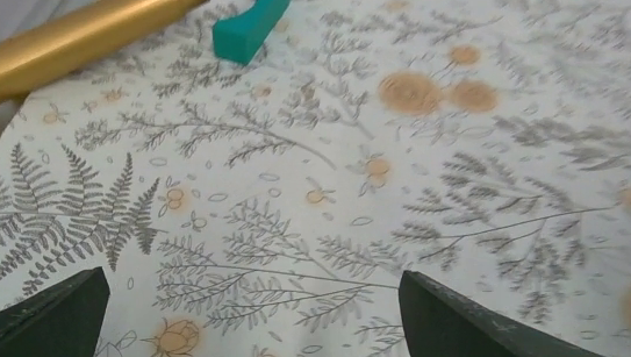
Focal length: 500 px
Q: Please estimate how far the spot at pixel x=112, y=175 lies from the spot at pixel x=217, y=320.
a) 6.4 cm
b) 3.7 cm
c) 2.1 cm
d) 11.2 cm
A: d)
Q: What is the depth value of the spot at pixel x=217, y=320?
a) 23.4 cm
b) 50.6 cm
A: a)
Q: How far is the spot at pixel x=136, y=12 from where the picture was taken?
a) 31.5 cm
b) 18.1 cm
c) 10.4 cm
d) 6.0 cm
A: a)
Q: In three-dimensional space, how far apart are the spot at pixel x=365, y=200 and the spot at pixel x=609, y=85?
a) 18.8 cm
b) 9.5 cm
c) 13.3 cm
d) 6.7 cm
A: a)
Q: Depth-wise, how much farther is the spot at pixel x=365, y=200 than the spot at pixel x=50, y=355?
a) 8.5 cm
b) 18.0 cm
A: b)
